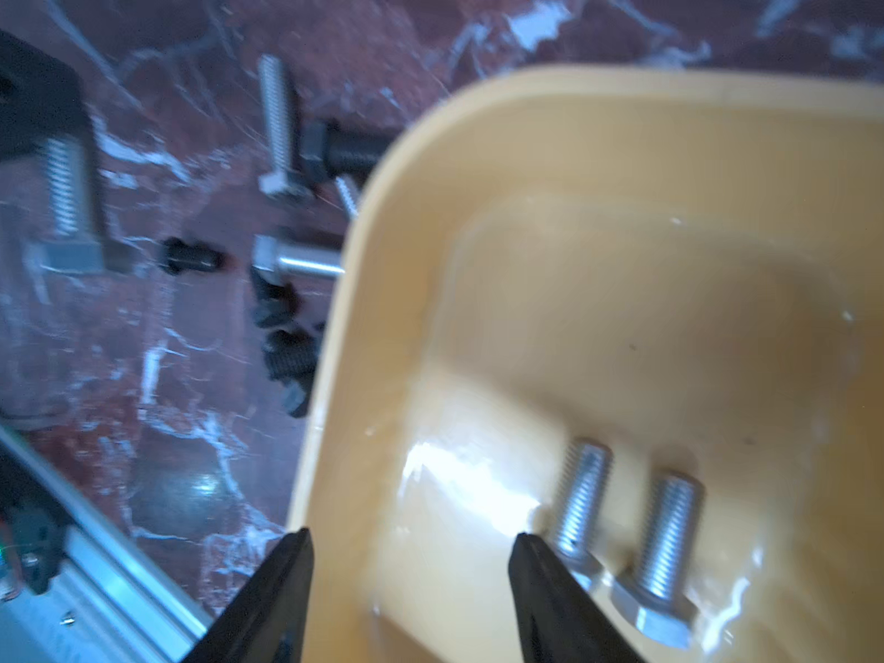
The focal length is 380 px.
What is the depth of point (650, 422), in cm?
13.9
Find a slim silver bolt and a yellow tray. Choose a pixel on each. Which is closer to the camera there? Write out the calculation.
Slim silver bolt: pixel (282, 183), depth ≈ 17.0 cm
Yellow tray: pixel (648, 259), depth ≈ 13.6 cm
Depths: 13.6 < 17.0
Closer to the camera: yellow tray
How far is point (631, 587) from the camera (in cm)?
13.2
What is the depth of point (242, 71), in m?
0.198
